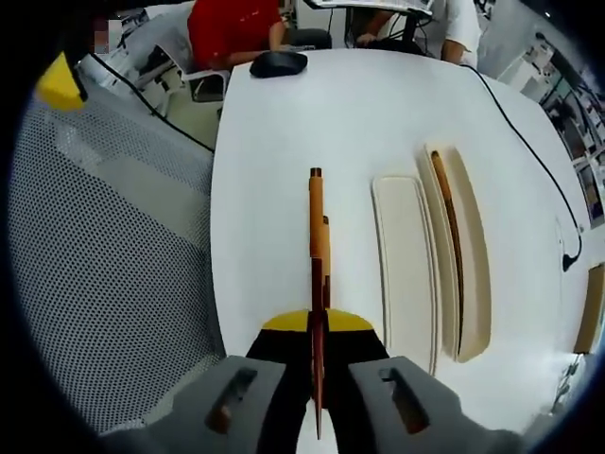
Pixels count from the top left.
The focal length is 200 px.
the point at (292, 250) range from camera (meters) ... 0.184
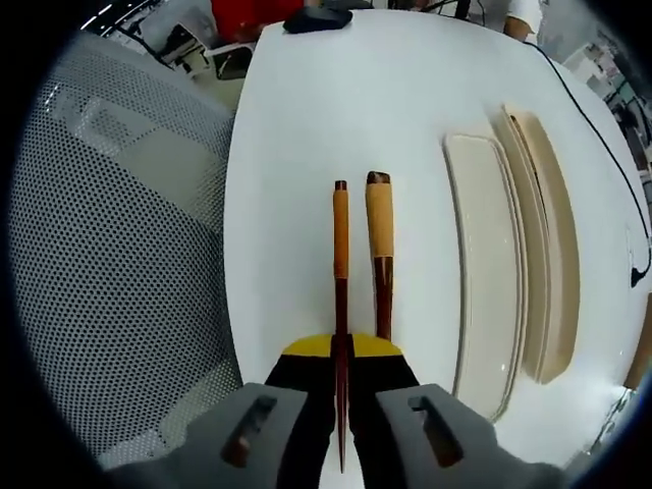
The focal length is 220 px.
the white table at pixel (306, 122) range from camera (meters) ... 0.156
